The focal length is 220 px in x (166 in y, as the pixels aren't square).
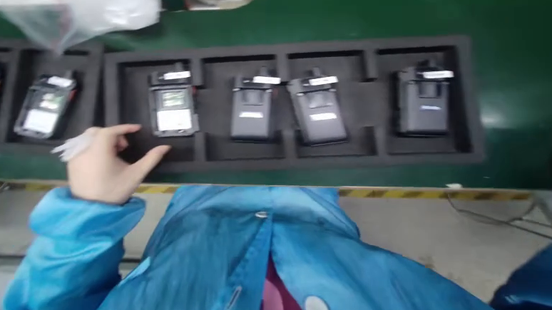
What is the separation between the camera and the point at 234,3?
0.958 ft

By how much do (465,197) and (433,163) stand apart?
3.696ft

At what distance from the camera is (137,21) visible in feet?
0.739

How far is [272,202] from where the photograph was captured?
36.8cm

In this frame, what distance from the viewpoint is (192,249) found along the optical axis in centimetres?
23.8

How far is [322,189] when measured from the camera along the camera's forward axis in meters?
0.471

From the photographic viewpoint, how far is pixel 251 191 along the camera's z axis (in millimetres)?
372

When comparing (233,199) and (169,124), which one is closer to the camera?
(169,124)

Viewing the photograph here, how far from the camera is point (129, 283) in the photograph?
206 mm

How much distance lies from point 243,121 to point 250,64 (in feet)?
0.367

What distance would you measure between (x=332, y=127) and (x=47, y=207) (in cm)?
32.8

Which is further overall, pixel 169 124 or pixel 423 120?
pixel 423 120

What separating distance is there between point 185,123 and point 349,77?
245 millimetres

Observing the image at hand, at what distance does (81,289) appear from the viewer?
0.235 metres

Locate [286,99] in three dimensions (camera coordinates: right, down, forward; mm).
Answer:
(13, -99, 292)

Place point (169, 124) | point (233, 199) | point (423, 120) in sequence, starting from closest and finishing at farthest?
point (169, 124)
point (423, 120)
point (233, 199)

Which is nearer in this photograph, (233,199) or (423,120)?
(423,120)

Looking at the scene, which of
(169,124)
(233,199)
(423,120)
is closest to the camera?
(169,124)

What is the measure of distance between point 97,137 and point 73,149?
2.8 centimetres

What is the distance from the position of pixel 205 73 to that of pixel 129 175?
0.200 m

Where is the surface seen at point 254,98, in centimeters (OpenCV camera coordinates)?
(-2.8, -9.5, 27.6)

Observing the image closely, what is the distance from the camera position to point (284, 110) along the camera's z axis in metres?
0.295

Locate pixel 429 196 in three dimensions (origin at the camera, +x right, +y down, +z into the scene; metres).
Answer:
(0.685, 0.234, 1.208)
